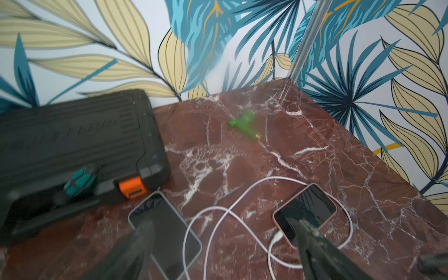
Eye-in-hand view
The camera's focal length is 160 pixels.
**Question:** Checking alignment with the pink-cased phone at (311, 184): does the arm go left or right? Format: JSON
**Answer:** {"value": "right"}

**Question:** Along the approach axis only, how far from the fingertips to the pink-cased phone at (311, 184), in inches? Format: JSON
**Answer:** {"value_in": 9.5}

